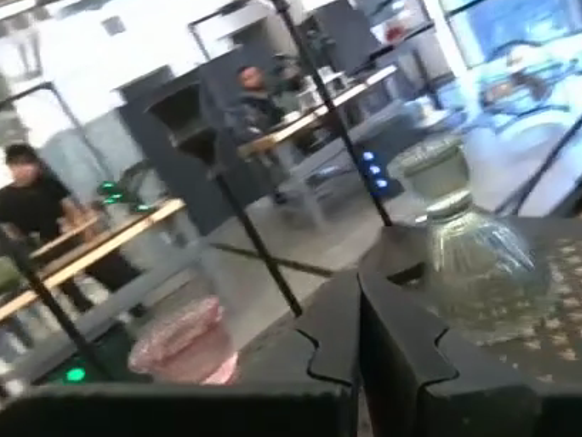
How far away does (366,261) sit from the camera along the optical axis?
0.346 meters

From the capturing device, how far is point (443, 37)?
438.1 centimetres

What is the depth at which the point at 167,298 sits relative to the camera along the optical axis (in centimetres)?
376.9

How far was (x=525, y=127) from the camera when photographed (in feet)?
11.150

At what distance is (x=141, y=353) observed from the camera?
174 millimetres

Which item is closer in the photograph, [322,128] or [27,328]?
[27,328]

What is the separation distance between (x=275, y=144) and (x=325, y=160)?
0.419 m

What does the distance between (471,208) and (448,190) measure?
2.0cm

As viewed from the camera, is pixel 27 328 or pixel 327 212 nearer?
pixel 27 328

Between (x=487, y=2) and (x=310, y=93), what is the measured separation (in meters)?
2.209

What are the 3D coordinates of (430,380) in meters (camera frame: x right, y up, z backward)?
(0.018, -0.021, -0.058)

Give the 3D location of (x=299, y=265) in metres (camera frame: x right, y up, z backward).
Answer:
(0.064, -0.325, -3.214)

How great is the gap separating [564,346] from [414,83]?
14.049 ft

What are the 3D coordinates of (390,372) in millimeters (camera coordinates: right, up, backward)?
(16, -25, -74)

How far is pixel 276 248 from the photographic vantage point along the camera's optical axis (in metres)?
3.783

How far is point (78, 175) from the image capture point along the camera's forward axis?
385.7cm

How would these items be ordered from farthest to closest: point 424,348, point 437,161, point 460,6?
point 460,6 → point 437,161 → point 424,348

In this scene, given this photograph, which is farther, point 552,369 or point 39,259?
point 39,259

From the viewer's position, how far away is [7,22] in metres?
3.762

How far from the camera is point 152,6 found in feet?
13.599

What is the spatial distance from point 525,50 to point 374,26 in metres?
1.264

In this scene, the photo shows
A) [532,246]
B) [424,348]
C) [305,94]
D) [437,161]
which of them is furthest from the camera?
[305,94]

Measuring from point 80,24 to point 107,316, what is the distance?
8.723 ft
